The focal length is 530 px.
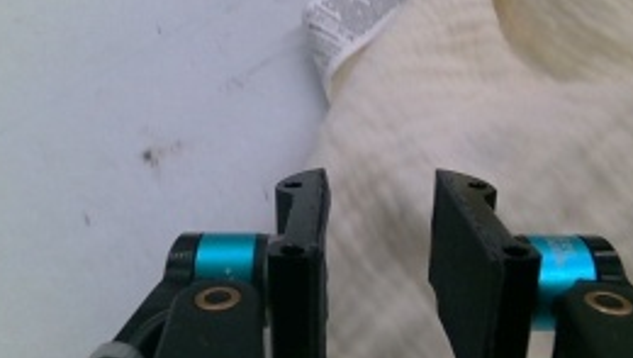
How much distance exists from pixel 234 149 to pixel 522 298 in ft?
0.382

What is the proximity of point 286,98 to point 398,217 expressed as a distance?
7.4 centimetres

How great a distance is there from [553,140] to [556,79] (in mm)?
34

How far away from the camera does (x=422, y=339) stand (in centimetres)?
11.4

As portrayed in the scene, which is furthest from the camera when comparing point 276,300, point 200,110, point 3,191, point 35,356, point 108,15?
point 108,15

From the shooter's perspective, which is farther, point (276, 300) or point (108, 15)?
point (108, 15)

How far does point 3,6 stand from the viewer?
20.1cm

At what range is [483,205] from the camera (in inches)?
3.46

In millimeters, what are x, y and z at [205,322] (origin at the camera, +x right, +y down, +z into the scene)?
(-14, 18, 66)

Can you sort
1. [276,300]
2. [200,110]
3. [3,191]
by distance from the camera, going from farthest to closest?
[200,110] > [3,191] > [276,300]

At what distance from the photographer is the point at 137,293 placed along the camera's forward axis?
0.143 meters

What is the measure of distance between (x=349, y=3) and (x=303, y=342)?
0.149 m

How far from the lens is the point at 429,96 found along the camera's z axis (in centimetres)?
16.4

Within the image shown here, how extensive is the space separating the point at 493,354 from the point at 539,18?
149 millimetres

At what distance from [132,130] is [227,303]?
118 mm

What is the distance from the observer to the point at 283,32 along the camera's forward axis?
0.205 m

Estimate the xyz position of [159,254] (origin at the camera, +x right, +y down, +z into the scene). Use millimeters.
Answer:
(-44, 21, 149)

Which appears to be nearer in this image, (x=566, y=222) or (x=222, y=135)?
(x=566, y=222)

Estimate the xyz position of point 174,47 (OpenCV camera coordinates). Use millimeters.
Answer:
(-52, -48, 196)

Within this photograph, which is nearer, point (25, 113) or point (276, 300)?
point (276, 300)

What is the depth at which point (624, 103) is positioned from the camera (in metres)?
0.168

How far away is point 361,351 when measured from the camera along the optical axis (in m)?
0.114

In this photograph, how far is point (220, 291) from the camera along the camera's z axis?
0.239 feet
